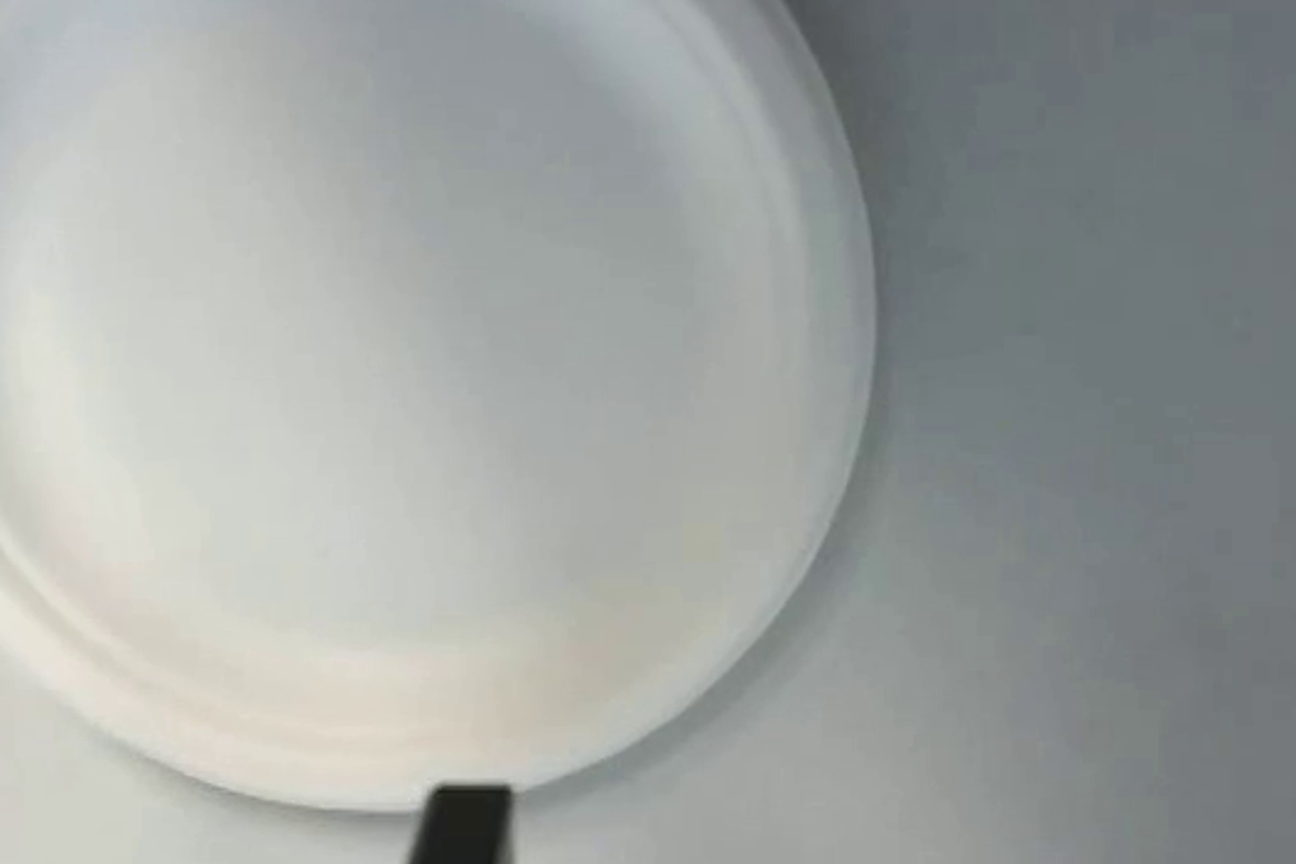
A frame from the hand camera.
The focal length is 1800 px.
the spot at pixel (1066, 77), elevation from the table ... 0.000 m
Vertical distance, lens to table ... 0.273 m
